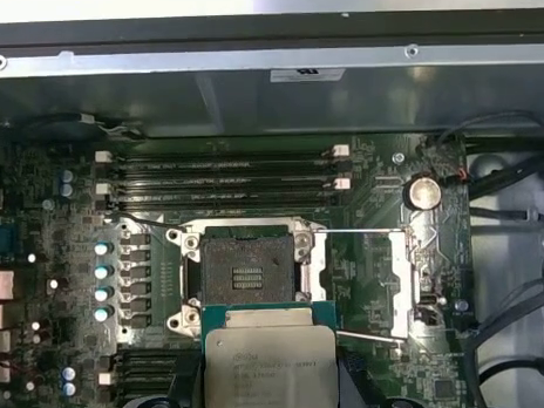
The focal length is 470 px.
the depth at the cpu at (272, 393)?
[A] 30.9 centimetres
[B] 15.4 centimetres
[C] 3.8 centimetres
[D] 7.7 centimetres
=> [B]
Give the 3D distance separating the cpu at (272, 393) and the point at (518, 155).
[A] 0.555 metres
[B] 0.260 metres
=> [B]
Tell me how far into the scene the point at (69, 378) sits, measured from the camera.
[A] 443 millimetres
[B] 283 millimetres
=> [B]
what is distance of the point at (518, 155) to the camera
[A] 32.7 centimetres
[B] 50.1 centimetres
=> [A]
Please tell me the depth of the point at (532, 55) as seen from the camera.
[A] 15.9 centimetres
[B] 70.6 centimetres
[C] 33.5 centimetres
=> [A]
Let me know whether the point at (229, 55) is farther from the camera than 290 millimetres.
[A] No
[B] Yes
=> [A]
